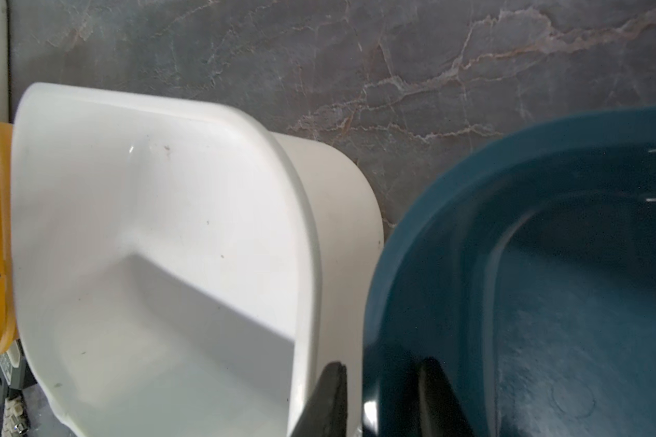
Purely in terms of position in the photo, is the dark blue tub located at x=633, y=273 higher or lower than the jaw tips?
The dark blue tub located at x=633, y=273 is higher in the photo.

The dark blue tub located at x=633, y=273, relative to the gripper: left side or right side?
The answer is right.

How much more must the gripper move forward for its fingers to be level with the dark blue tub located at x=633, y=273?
Roughly 2.3 centimetres.

